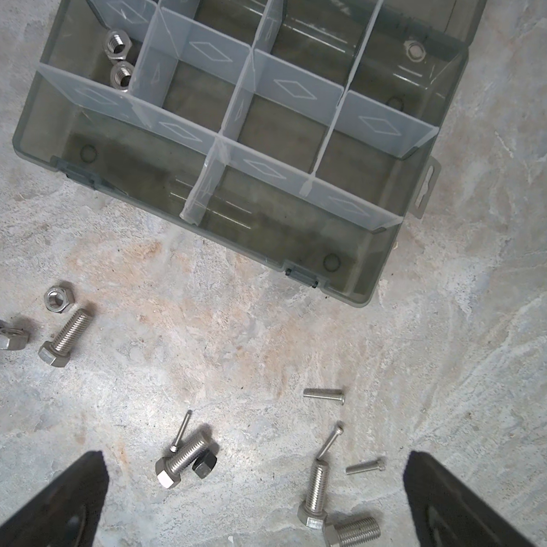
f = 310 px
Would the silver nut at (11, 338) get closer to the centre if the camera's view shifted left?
Yes
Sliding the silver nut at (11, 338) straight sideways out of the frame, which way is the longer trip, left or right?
Right
